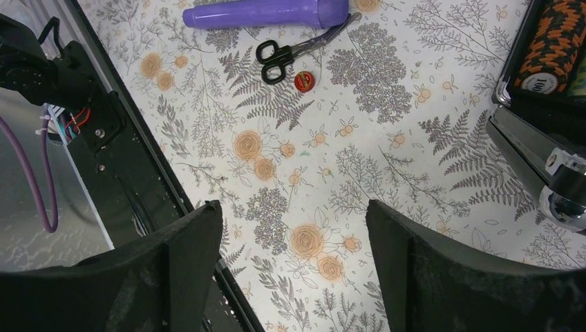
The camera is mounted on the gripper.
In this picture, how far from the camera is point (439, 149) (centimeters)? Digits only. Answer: 33.3
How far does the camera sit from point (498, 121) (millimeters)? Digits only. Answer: 252
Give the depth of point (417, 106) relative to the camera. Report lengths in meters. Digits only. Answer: 0.345
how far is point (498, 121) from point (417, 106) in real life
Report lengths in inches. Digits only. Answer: 4.1
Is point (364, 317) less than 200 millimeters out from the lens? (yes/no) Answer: No.
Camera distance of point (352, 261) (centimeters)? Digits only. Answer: 34.8
